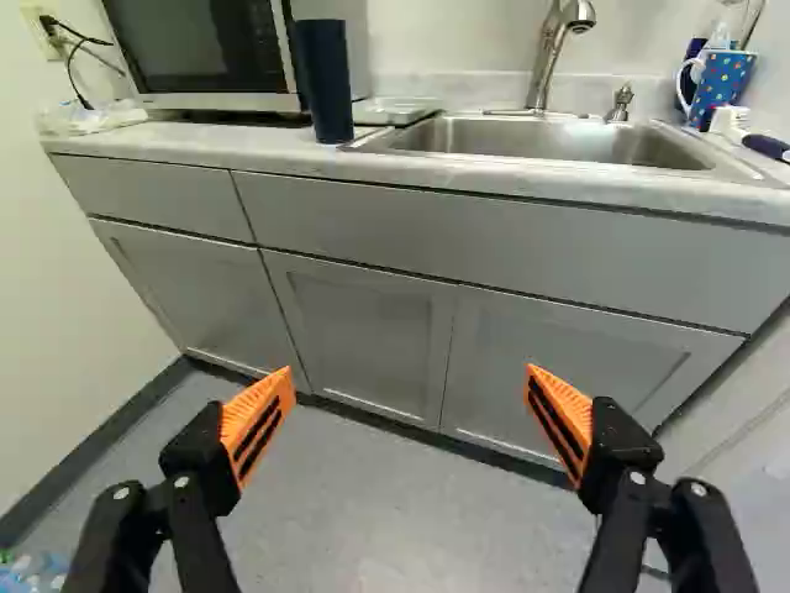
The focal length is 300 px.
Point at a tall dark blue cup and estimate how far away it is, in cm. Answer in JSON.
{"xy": [326, 79], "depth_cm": 47.8}
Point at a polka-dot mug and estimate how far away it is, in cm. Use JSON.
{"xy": [720, 85], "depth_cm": 57.6}
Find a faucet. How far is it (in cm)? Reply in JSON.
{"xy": [544, 57], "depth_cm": 66.2}
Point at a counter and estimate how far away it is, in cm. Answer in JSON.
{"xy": [187, 146], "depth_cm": 56.6}
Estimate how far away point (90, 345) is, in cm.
89.4
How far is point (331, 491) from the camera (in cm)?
85.1
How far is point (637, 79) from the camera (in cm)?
72.0
